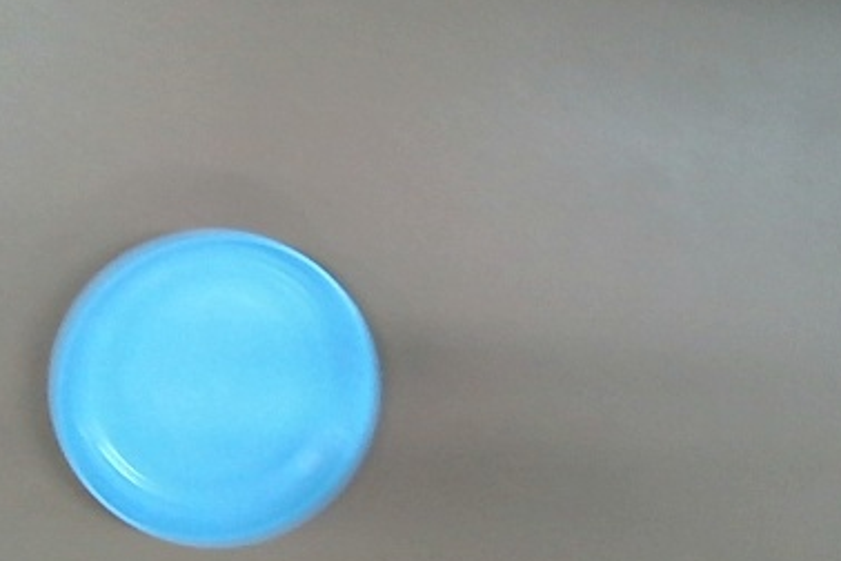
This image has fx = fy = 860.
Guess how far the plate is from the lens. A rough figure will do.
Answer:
Somewhere near 542 mm.
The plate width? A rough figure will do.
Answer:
It measures about 202 mm.
